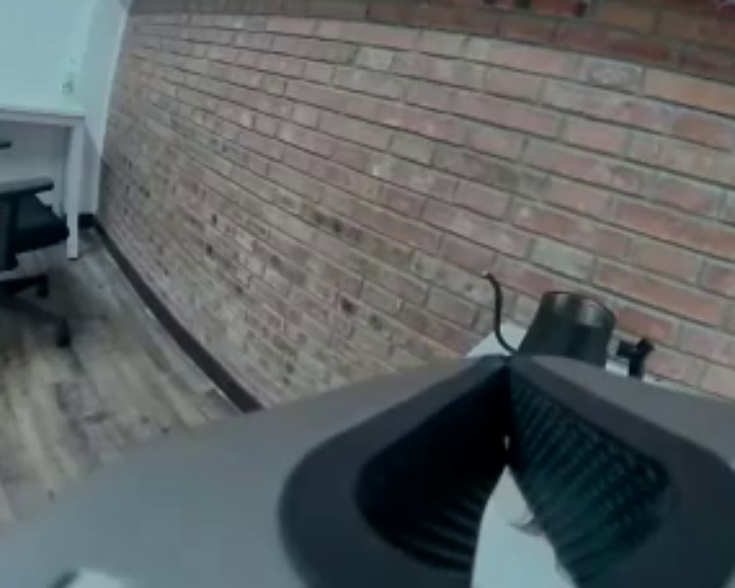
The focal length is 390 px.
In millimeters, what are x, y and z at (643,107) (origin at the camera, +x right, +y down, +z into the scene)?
(432, -286, 466)

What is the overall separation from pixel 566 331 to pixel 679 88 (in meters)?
0.437

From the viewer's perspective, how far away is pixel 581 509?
77mm

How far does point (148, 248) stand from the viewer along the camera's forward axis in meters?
1.768

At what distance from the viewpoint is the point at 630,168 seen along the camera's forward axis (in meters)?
0.510

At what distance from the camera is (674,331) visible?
1.746ft

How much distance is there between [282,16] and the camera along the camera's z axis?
97.0 cm

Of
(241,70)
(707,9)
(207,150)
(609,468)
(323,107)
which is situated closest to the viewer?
(609,468)

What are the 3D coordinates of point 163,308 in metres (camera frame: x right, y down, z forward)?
(-0.861, 0.090, 1.734)

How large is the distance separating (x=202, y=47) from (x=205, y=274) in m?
0.799

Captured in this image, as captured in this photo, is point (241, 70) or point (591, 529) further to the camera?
point (241, 70)

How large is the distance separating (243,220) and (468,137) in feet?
2.524

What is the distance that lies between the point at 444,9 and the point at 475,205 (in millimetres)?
421

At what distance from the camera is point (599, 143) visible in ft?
1.745

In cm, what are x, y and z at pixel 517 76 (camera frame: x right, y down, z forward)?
(25.4, -38.9, 59.3)

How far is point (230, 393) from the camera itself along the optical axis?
4.869 feet

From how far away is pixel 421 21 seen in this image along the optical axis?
693 millimetres

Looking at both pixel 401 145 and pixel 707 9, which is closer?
pixel 707 9

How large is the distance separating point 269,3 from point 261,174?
514mm

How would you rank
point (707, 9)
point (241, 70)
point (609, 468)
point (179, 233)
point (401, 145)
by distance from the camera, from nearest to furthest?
point (609, 468)
point (707, 9)
point (401, 145)
point (241, 70)
point (179, 233)

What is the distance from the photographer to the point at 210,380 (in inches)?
61.36

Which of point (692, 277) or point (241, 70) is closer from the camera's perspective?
point (692, 277)

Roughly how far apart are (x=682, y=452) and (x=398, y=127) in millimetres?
827
